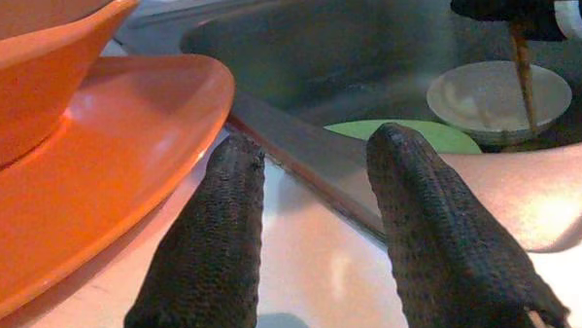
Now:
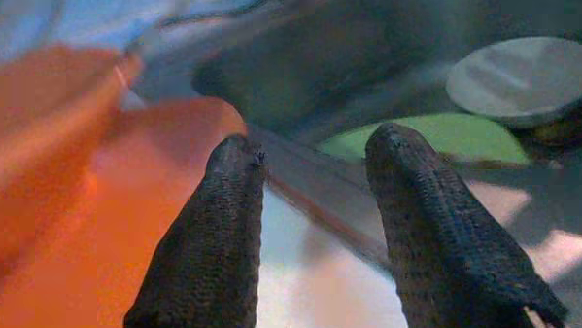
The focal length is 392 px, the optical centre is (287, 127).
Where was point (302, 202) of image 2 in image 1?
[285, 159]
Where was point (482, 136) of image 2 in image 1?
[453, 147]
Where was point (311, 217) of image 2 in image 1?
[293, 173]
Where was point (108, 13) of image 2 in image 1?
out of view
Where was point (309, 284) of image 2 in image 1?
[285, 232]
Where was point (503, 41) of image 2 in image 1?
[485, 62]
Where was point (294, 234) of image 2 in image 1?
[274, 187]
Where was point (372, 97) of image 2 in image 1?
[353, 96]
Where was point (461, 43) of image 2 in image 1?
[445, 58]
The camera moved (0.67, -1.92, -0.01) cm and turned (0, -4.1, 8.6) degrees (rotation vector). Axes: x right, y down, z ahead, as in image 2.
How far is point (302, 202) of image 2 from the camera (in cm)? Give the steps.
In image 1: (285, 159)
Lens distortion: small
With the camera's turn undone = (285, 159) rotated by (0, 4.1, -8.6) degrees = (318, 157)
Disparity in y = 157 - 202 = -45 px
Pixels from centre = 157 - 127 = 30 px
Depth = (focal length * move down - pixels from centre * move ahead) / disparity = (392 * (-1.92) - 30 * (-0.01)) / (-45) = (-752.64 - (-0.3)) / (-45) = -752.34 / (-45) = 16.7 cm
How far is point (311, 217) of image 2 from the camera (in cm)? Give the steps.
In image 1: (293, 173)
Lens distortion: small
With the camera's turn undone = (293, 173) rotated by (0, 4.1, -8.6) degrees = (328, 170)
Disparity in y = 170 - 217 = -47 px
Pixels from centre = 170 - 127 = 43 px
Depth = (focal length * move down - pixels from centre * move ahead) / disparity = (392 * (-1.92) - 43 * (-0.01)) / (-47) = (-752.64 - (-0.43)) / (-47) = -752.21 / (-47) = 16.0 cm
